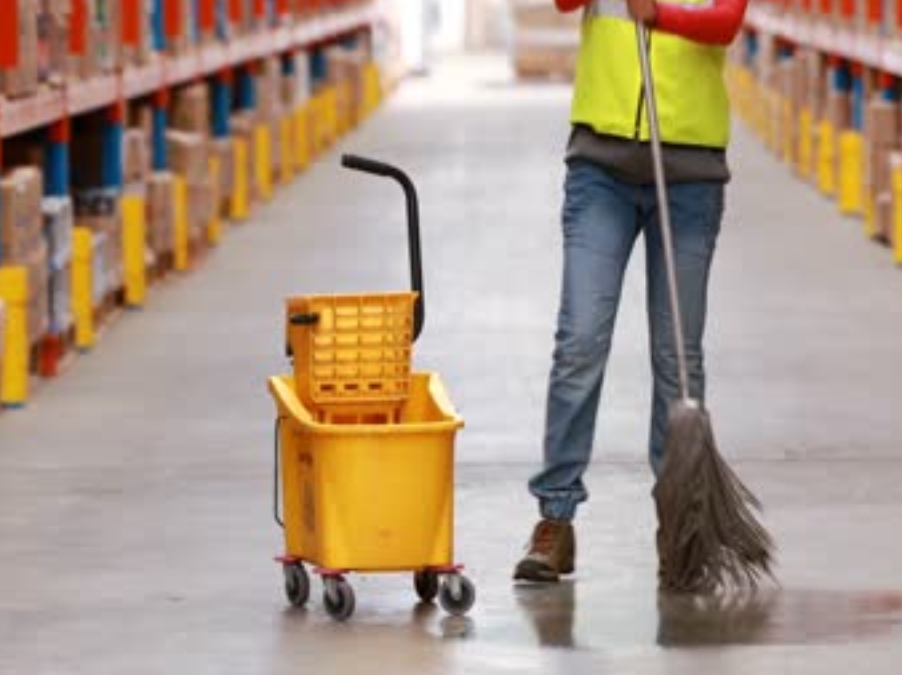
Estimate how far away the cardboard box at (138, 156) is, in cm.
1889.4
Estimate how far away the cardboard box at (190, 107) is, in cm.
2267.3
